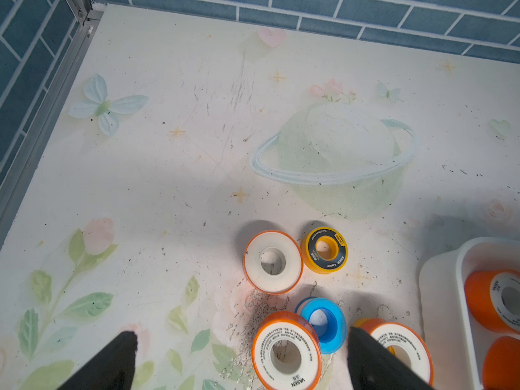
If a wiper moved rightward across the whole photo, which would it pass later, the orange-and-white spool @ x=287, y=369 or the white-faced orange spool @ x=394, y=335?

The white-faced orange spool

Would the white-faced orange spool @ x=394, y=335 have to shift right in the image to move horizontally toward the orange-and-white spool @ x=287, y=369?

No

